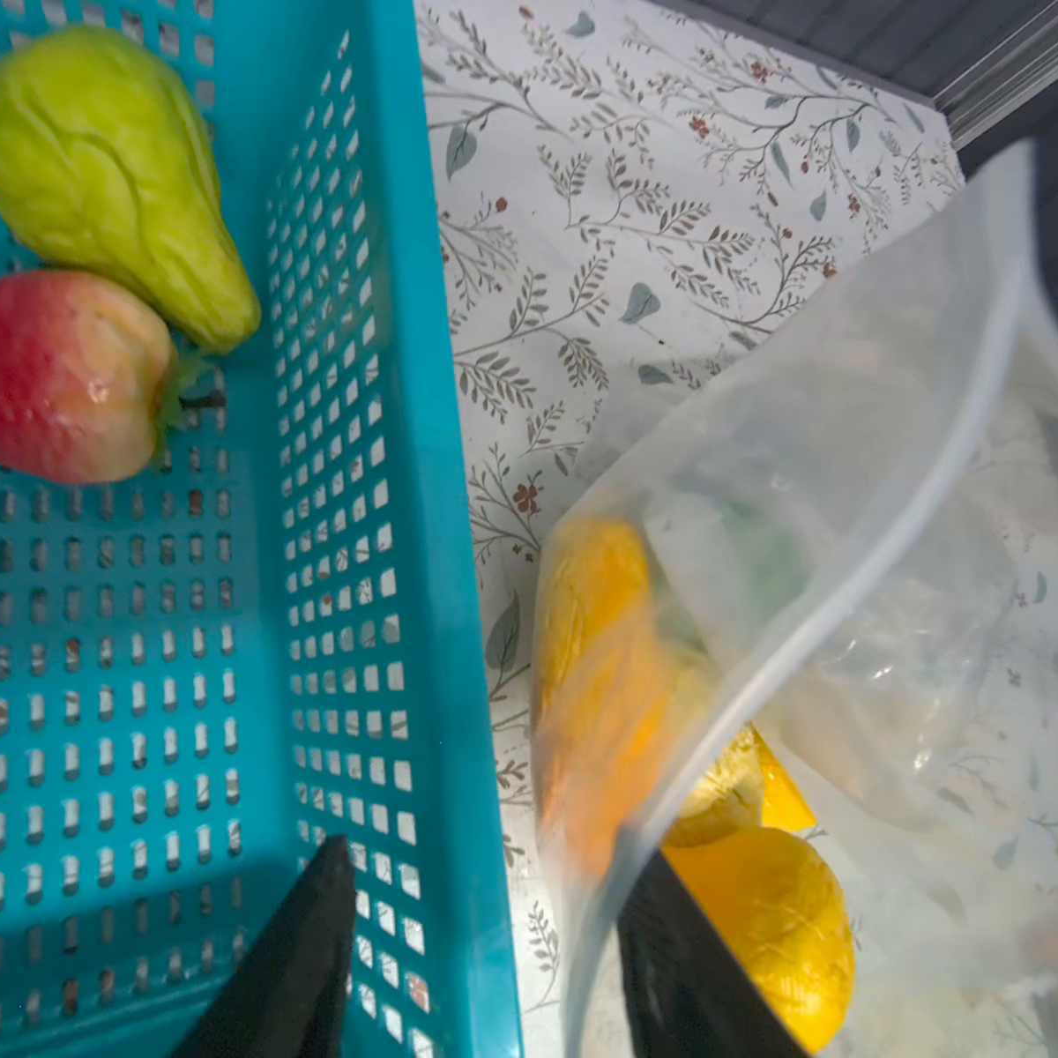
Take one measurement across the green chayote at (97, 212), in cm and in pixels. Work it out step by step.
True size ≈ 6.1 cm
Edges: (27, 246), (214, 157)
Apparent size = √((214 − 27)² + (246 − 157)²) = 207 px
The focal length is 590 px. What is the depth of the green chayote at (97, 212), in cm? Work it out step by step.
Distance from the camera = focal length × true size / apparent size = 590 × 6.1 / 207 = 17.4 cm
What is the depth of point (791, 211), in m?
0.396
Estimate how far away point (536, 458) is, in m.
0.277
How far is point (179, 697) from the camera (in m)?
0.196
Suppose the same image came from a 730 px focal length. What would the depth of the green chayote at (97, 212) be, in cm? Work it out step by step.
Distance from the camera = focal length × true size / apparent size = 730 × 6.1 / 207 = 21.5 cm
